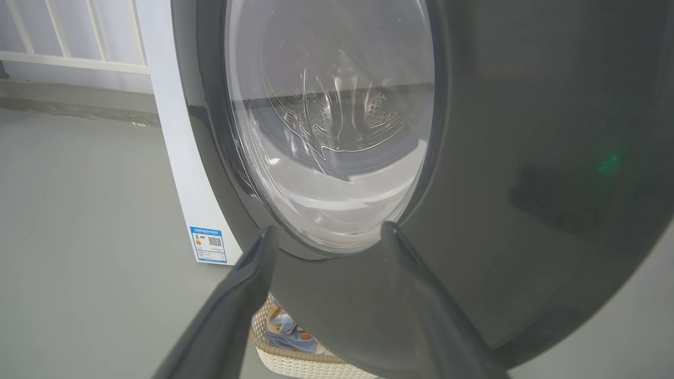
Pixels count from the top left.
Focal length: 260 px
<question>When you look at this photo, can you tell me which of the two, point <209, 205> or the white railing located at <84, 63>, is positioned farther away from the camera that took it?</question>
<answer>white railing located at <84, 63></answer>
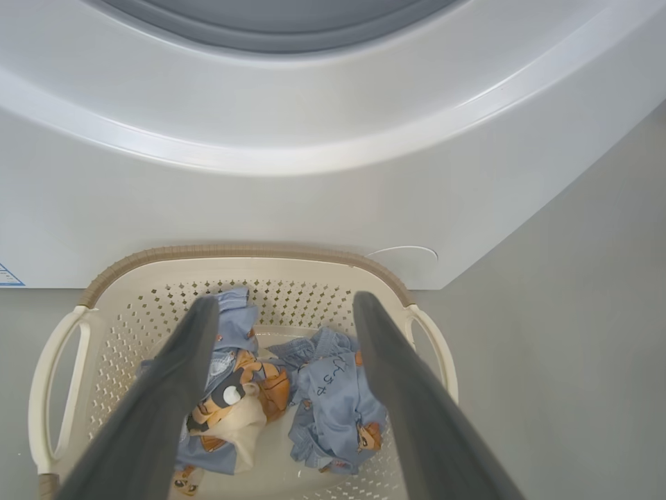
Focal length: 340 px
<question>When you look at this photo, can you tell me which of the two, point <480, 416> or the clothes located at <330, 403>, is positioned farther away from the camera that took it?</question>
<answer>point <480, 416></answer>
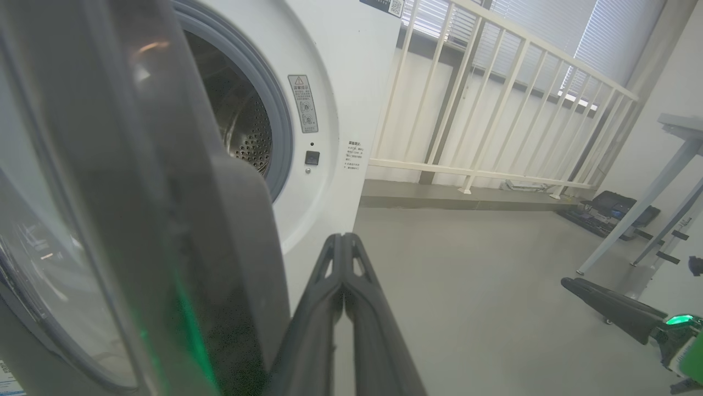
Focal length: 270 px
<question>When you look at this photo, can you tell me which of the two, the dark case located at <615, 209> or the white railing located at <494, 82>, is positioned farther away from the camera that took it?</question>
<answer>dark case</answer>
